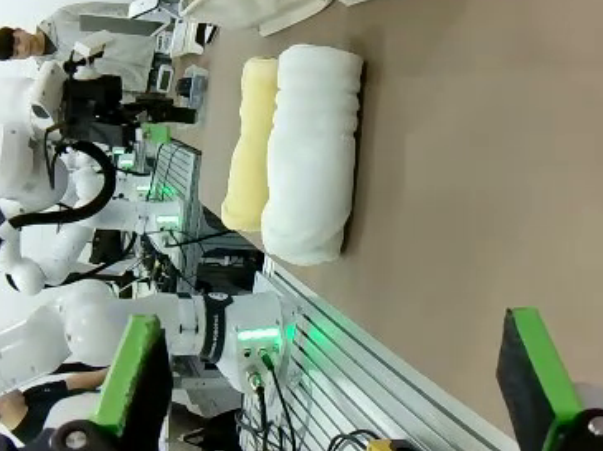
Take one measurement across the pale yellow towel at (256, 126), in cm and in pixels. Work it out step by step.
Actual size ≈ 20.8 cm
Endpoints: (240, 231), (267, 57)
Apparent size = √((267 − 240)² + (231 − 57)²) = 176 px
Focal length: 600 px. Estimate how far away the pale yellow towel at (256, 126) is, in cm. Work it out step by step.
Distance from the camera = focal length × actual size ÷ apparent size = 600 × 20.8 ÷ 176 = 70.9 cm
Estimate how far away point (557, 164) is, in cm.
35.2
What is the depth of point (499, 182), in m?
0.40
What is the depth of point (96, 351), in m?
0.89
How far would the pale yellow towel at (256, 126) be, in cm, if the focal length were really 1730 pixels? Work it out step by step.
Distance from the camera = focal length × actual size ÷ apparent size = 1730 × 20.8 ÷ 176 = 204.5 cm
